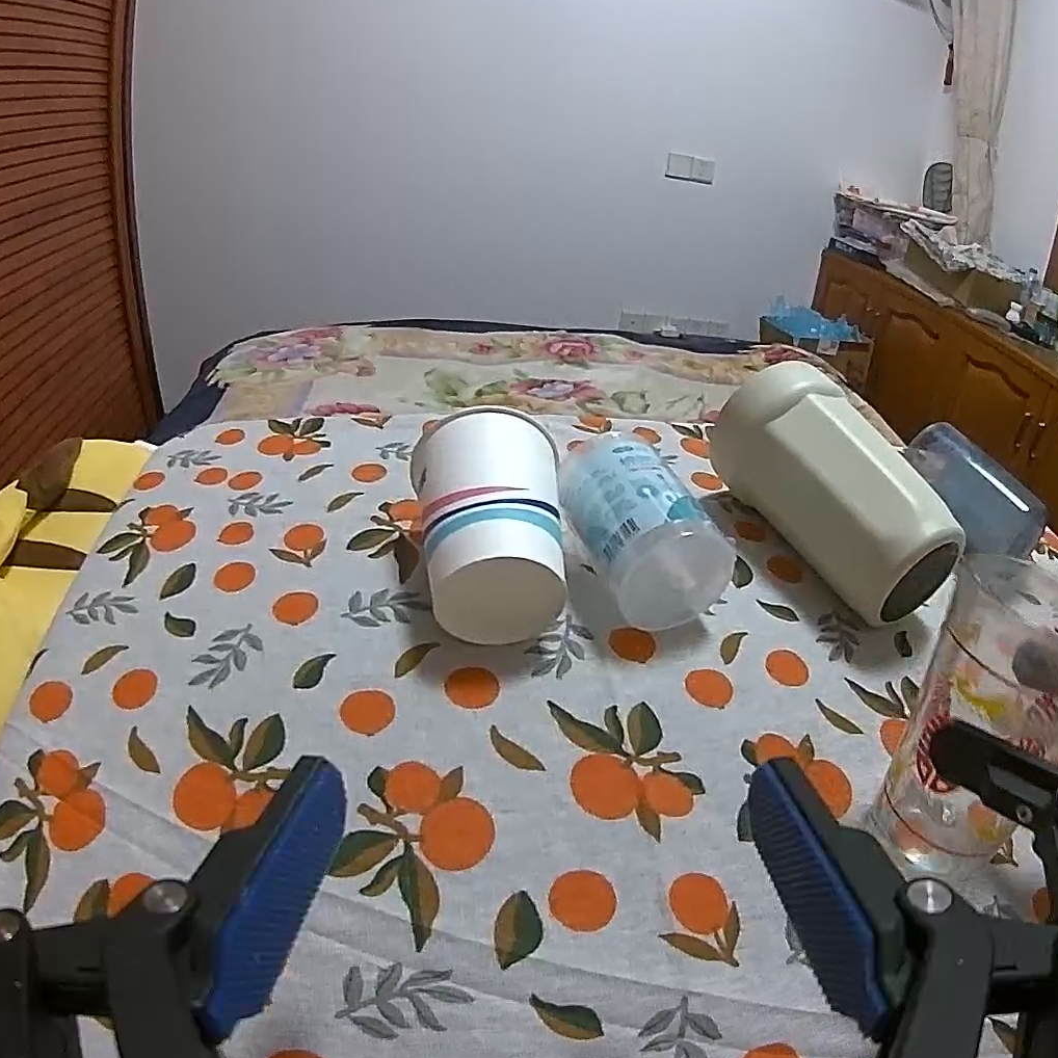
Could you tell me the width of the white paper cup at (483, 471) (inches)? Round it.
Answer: 2 in
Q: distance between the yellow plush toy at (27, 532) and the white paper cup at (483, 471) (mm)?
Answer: 445 mm
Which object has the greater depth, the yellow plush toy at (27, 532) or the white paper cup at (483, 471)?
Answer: the yellow plush toy
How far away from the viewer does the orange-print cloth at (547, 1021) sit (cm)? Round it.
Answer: 15 cm
